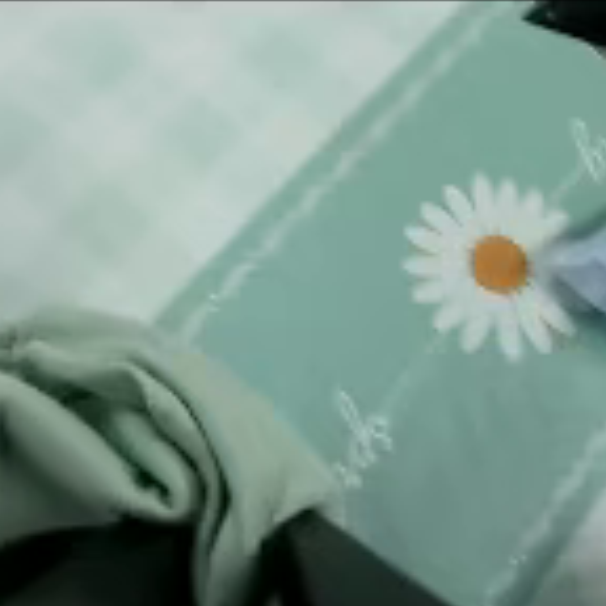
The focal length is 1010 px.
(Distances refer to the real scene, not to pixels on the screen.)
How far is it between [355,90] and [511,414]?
21.5cm

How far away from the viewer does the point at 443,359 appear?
0.578m

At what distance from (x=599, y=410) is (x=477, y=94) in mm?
209

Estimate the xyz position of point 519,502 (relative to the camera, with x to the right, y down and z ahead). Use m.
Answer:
(0.120, 0.111, 0.560)

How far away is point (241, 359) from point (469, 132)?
0.696 feet

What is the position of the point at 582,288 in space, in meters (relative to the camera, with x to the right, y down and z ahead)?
(0.167, -0.008, 0.618)

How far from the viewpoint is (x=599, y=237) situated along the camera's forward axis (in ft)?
2.042

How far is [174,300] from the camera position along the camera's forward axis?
543 mm

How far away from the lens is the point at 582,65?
0.680 m

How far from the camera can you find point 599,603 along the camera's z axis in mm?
553

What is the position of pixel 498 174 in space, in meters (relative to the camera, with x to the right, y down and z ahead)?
(0.119, -0.078, 0.632)

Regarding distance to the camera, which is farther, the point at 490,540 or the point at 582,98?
the point at 582,98

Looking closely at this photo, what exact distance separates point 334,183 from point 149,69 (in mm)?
126

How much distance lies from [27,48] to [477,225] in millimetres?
281

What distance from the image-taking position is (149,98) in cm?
58.6

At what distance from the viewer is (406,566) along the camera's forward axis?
53.0 cm

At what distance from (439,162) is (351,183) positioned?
0.198ft

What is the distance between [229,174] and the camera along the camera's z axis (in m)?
0.581

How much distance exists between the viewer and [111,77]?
585 millimetres
